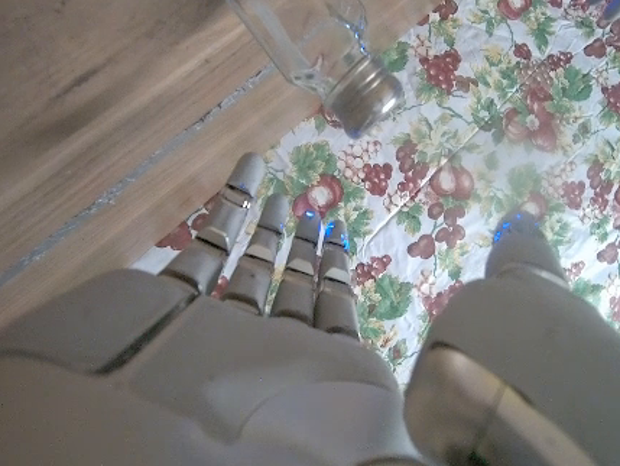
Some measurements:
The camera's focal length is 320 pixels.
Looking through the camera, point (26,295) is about 13.1 in away.
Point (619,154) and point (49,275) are 36.9 in apart.
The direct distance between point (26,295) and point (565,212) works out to 32.3 in.
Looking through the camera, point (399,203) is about 22.2 in away.
